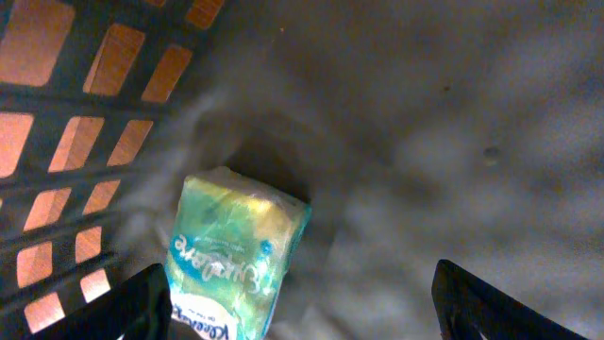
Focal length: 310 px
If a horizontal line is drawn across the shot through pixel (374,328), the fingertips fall above it.
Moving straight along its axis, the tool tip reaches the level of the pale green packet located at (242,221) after 36 mm.
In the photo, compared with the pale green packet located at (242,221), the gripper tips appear lower.
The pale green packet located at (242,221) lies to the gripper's left.
